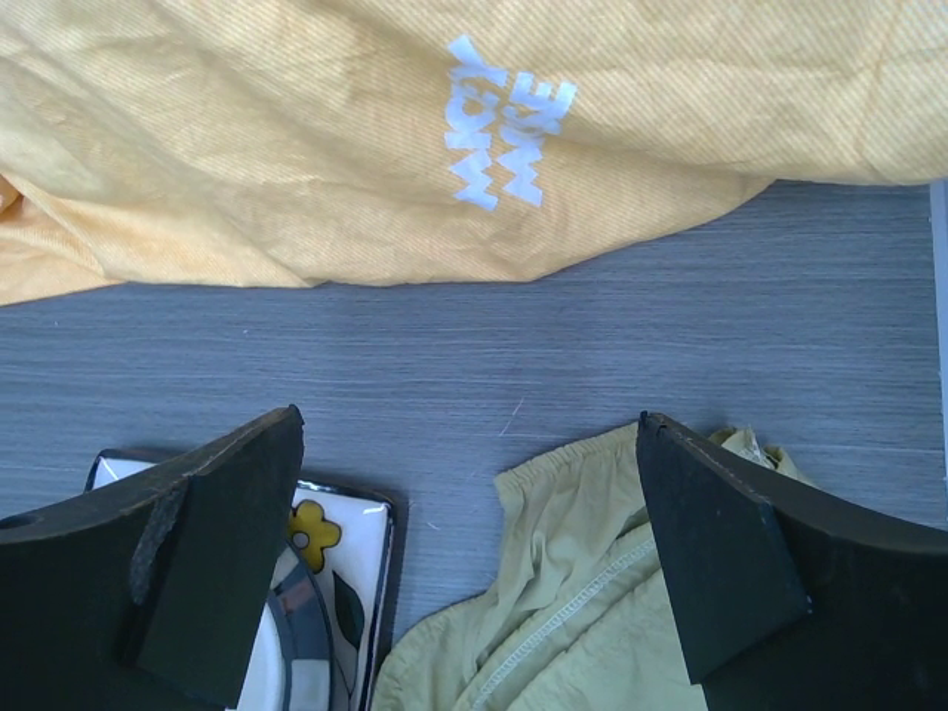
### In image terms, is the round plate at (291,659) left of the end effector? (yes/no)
Yes

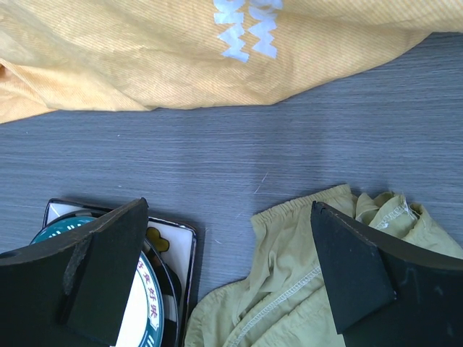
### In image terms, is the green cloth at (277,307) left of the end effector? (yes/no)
No

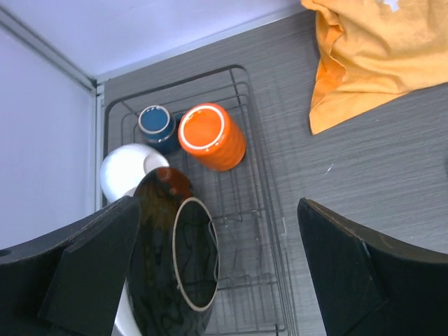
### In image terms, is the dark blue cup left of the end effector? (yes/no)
Yes

